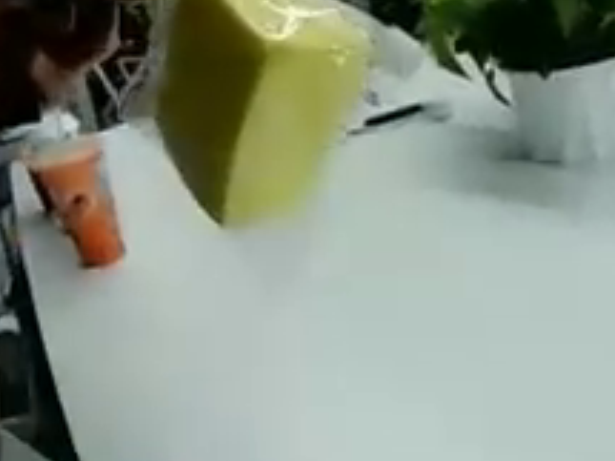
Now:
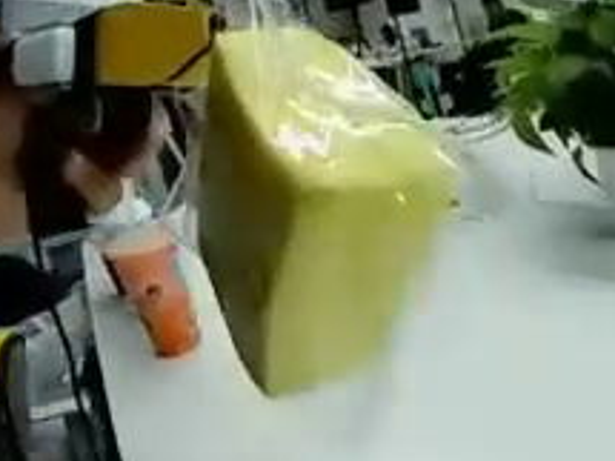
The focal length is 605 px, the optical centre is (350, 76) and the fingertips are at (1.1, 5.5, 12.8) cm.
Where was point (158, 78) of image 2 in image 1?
out of view
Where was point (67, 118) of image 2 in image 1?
[43, 20]
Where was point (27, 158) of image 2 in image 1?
out of view
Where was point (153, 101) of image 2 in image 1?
[114, 9]
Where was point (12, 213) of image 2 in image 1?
out of view
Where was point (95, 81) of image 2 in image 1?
out of view
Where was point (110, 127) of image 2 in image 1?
[81, 27]
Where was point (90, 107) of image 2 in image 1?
[66, 10]
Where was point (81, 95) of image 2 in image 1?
[60, 0]
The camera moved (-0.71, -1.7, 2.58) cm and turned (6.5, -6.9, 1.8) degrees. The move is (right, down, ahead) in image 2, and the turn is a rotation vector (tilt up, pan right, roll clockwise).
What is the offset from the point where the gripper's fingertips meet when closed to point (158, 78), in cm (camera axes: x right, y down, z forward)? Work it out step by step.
Match in image 1: out of view, so can't triangulate
Depth ≈ 19.8 cm
Right of the camera ≈ -6.5 cm
Down from the camera ≈ 0.1 cm
Offset = (right, down, depth) - fingertips = (-6.5, 0.1, 19.8) - (1.1, 5.5, 12.8) = (-7.6, -5.4, 7.0) cm
Is that point where the fingertips would close? no
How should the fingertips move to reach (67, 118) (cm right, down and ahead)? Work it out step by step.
Match in image 1: (43, 20)
Lens distortion: too large to triangulate
Depth ≈ 25.8 cm
Right of the camera ≈ -13.1 cm
Down from the camera ≈ 2.0 cm
Offset = (right, down, depth) - fingertips = (-13.1, 2.0, 25.8) - (1.1, 5.5, 12.8) = (-14.2, -3.5, 13.0) cm
Is that point where the fingertips would close? no
